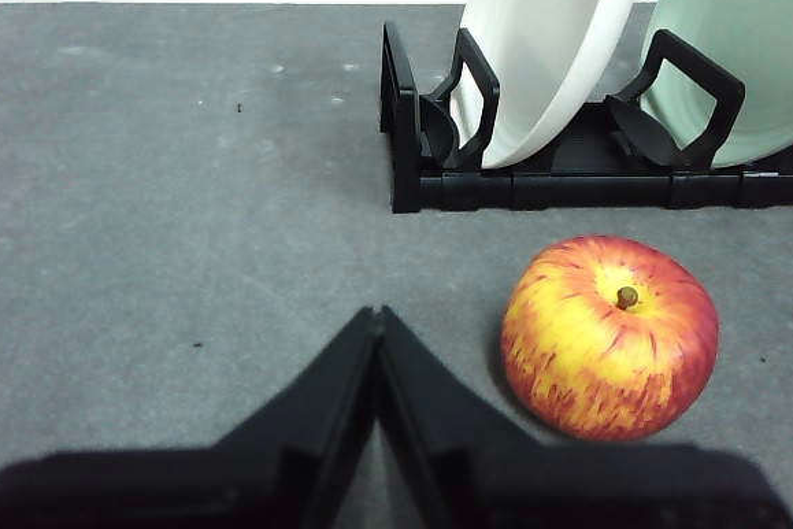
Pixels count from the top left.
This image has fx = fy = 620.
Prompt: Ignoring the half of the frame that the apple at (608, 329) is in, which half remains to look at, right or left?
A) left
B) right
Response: A

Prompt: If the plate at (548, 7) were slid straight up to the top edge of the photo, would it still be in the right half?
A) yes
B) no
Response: A

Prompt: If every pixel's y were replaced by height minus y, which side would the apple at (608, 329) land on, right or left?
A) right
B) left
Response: A

